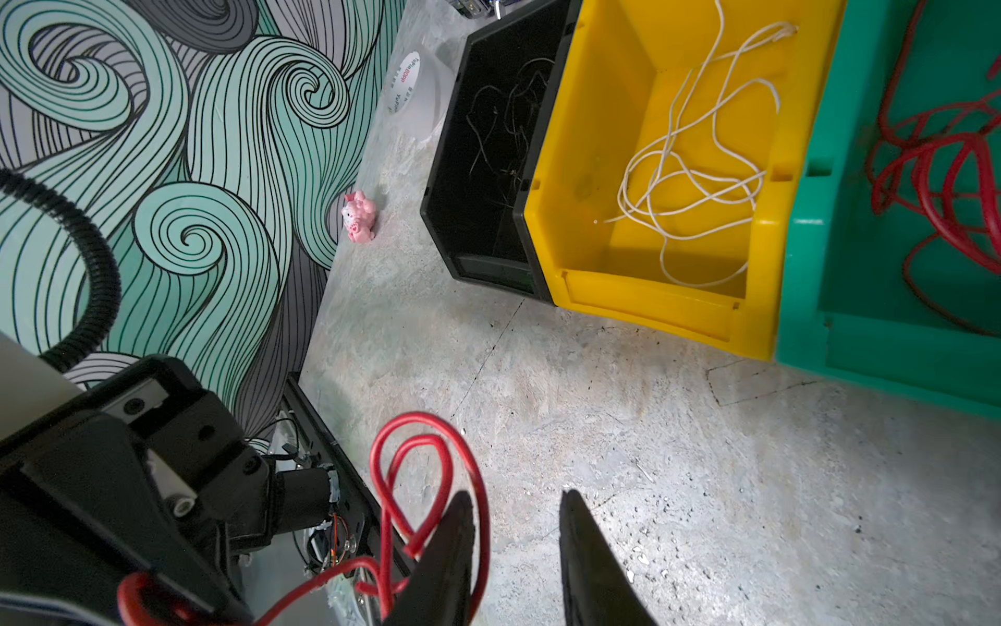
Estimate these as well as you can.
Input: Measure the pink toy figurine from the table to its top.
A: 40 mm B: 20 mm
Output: A
